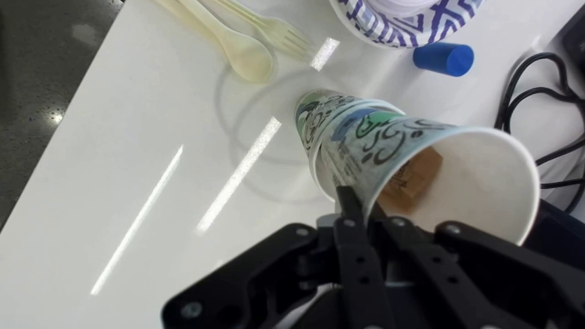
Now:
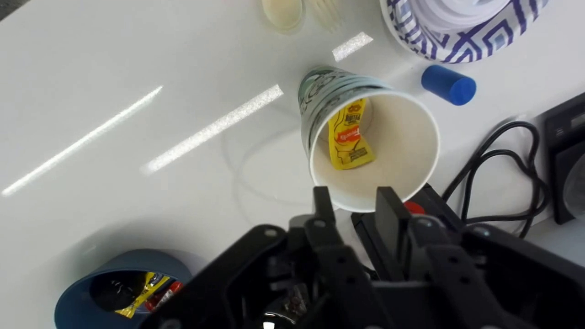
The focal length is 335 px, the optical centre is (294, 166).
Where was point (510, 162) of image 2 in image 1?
[543, 97]
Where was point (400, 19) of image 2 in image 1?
[366, 27]
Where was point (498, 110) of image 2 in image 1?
[506, 54]
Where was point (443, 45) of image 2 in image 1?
[420, 28]
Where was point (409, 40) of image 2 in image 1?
[384, 41]
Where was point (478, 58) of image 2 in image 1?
[462, 25]
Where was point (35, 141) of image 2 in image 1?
[94, 269]
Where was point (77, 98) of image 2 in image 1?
[112, 220]
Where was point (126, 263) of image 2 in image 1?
out of view
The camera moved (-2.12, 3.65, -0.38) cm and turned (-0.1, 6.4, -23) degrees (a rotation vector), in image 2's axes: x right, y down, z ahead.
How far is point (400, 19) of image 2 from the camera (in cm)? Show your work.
Match in image 1: (366, 27)
Lens distortion: small
Corrected for the turn = (366, 27) rotated by (0.1, -6.4, 23) degrees = (376, 61)
Disparity in y = 61 - 19 = 42 px
Pixels from centre = 61 - 166 = -105 px
Depth = (focal length × move down - pixels from centre × move ahead) / disparity = (335 × 3.65 - (-105) × (-0.38)) / 42 = (1222.75 - 39.9) / 42 = 1182.85 / 42 = 28.2 cm
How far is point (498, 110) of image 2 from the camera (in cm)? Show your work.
Match in image 1: (506, 54)
Lens distortion: small
Corrected for the turn = (506, 54) rotated by (0.1, -6.4, 23) degrees = (482, 139)
Disparity in y = 139 - 110 = 29 px
Pixels from centre = 139 - 166 = -27 px
Depth = (focal length × move down - pixels from centre × move ahead) / disparity = (335 × 3.65 - (-27) × (-0.38)) / 29 = (1222.75 - 10.26) / 29 = 1212.49 / 29 = 41.8 cm
